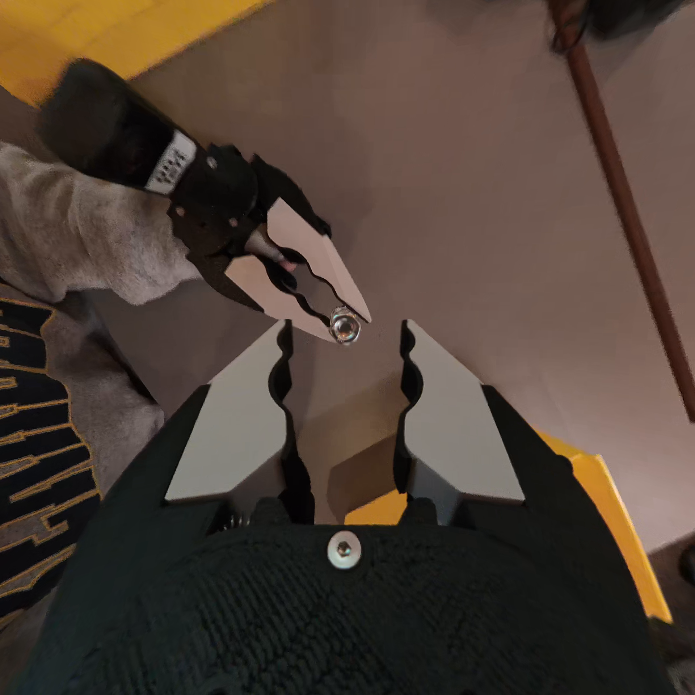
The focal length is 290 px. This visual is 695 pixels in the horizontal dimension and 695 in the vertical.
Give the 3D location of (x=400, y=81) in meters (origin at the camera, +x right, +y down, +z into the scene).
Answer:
(0.056, -0.277, 0.304)

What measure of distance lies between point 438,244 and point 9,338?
16.63 inches

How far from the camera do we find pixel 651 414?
0.38 meters

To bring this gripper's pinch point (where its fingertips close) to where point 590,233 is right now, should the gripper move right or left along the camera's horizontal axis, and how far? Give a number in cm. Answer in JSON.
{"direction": "right", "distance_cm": 28.0}

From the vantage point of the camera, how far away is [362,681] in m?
0.04

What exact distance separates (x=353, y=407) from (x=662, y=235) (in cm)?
41.3

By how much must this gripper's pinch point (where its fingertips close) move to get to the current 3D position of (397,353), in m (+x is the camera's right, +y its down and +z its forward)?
(0.061, 0.020, 0.203)

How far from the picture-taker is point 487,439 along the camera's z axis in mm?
75

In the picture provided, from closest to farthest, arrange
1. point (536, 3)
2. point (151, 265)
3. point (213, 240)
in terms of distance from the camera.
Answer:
point (213, 240) < point (151, 265) < point (536, 3)

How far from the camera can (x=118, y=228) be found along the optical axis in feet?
0.82

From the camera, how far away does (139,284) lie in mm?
280

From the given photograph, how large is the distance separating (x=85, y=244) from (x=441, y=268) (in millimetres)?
353

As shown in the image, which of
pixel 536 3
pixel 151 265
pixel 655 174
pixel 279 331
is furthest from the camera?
pixel 655 174

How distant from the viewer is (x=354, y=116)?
1.013ft

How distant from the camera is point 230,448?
0.07 meters

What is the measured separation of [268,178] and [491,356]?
0.31 meters

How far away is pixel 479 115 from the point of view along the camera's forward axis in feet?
1.02

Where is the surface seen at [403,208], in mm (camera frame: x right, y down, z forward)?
(63, -156, 327)

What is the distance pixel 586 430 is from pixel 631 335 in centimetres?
13.1

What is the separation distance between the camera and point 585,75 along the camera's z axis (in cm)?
30.5

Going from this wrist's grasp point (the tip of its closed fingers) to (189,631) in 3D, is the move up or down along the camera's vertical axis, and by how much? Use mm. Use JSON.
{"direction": "down", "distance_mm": 54}

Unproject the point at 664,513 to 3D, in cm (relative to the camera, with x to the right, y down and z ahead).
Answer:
(43.4, 22.7, 40.0)

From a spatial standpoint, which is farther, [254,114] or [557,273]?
[557,273]

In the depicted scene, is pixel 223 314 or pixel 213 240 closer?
pixel 213 240

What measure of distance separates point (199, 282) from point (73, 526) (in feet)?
0.81

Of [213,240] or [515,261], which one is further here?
[515,261]

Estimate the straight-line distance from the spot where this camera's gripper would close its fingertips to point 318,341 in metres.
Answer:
0.20
